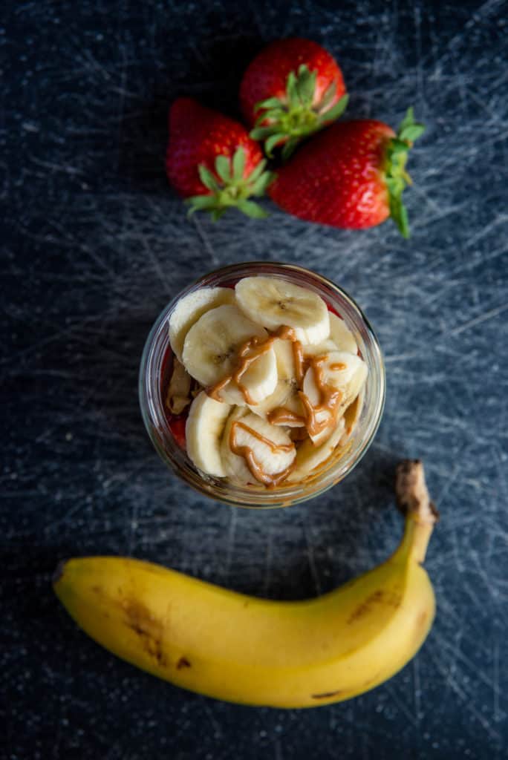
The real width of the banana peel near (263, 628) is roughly 4.0 centimetres.
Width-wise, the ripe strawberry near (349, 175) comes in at 4.1 centimetres.
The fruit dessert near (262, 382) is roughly 6.9 centimetres across.
